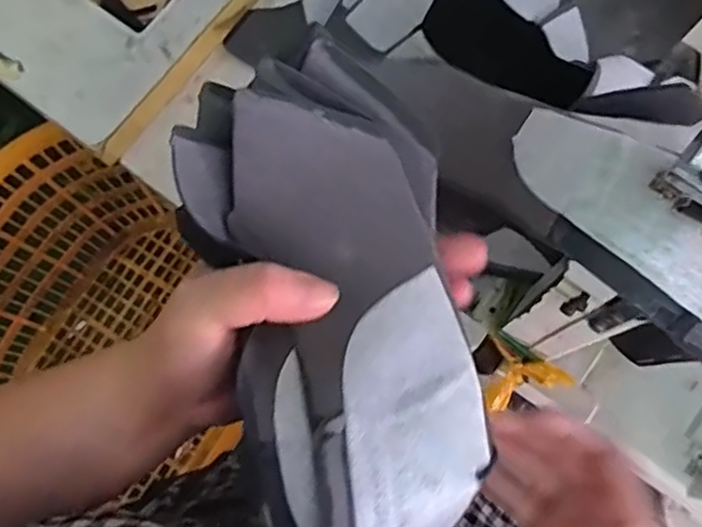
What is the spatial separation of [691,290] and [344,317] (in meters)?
0.142

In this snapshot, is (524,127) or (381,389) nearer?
(381,389)

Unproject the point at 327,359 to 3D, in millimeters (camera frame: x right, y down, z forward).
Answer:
(-9, 39, 271)

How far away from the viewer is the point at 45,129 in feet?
2.913

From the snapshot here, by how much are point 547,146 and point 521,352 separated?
27.6 centimetres

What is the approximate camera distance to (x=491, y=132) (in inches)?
12.95

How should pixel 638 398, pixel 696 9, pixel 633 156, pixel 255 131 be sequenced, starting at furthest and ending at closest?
pixel 638 398 > pixel 696 9 > pixel 633 156 > pixel 255 131

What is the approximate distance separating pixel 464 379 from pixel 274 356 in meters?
0.079

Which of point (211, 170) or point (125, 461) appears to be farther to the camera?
point (125, 461)

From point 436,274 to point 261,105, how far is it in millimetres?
98

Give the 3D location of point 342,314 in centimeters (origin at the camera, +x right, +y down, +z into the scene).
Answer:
(-0.3, 2.1, 27.5)

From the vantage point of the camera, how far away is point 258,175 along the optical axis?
0.268 m

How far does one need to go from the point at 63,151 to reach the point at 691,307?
34.58 inches

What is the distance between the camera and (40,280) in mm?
1072

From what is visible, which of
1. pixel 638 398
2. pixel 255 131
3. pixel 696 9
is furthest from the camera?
pixel 638 398

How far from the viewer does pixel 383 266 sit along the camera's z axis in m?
0.276

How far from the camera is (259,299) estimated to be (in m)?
0.264

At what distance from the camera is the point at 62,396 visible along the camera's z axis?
0.320 metres

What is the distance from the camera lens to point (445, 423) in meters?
0.268

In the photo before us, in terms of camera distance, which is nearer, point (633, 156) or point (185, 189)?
point (185, 189)

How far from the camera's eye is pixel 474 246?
286 mm

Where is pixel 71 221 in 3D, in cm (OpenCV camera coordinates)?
(-43.5, -6.6, 105.5)

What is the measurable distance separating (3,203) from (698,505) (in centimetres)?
90.7
